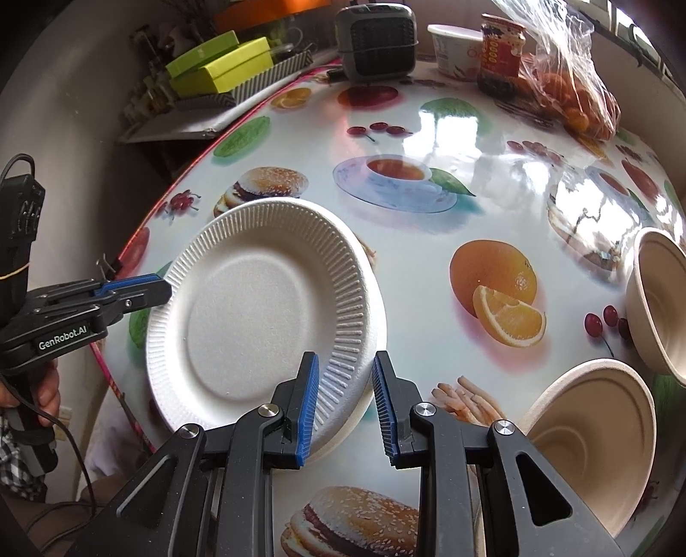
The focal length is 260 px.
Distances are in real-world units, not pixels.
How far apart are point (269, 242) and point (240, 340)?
0.066 metres

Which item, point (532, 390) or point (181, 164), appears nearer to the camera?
point (532, 390)

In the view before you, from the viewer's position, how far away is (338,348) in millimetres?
129

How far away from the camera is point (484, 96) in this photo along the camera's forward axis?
0.849ft

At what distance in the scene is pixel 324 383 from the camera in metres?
0.123

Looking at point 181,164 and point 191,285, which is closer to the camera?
point 191,285

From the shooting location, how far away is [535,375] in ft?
0.407

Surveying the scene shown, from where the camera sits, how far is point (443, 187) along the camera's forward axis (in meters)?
0.194

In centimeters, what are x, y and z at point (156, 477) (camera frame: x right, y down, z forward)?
(-5.0, 5.0, 4.4)

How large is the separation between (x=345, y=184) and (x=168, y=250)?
7.41 inches

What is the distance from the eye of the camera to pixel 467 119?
234mm

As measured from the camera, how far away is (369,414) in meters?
0.136

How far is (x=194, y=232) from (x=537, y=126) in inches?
16.77

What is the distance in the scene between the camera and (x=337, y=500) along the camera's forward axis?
11.6 centimetres

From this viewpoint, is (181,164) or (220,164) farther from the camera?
(181,164)

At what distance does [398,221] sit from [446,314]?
77mm

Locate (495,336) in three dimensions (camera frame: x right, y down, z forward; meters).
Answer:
(0.093, 0.027, 0.140)
